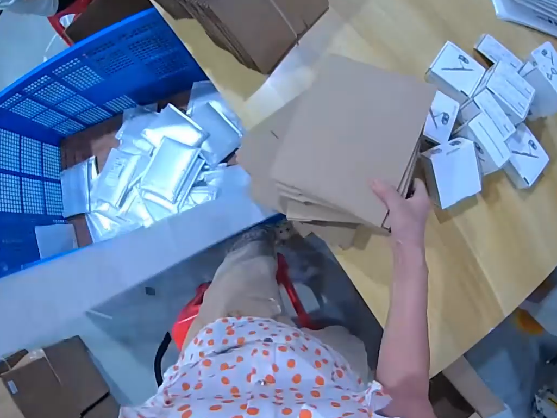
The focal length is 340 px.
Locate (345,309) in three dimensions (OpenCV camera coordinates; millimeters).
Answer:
(280, 413, 1335)

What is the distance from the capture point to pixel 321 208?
51.5 cm

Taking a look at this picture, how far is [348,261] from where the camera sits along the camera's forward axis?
59.3 cm

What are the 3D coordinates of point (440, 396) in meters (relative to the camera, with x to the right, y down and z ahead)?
(0.757, 0.860, 1.252)

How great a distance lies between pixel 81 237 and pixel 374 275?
1220 millimetres

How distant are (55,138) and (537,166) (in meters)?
1.795

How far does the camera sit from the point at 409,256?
1.385 feet

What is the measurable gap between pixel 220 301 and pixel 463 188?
1.596ft

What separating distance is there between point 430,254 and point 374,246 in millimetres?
115

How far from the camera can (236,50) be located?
1.973 feet

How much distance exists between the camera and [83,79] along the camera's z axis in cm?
102.1

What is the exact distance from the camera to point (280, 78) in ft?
2.094

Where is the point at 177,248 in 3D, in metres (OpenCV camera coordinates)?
(-0.165, 0.064, 0.527)

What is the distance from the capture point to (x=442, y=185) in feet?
1.746

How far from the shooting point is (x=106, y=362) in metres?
1.270

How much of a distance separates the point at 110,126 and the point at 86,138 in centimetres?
15.4

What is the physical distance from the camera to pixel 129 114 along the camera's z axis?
52.67 inches

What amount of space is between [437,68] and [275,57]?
325mm
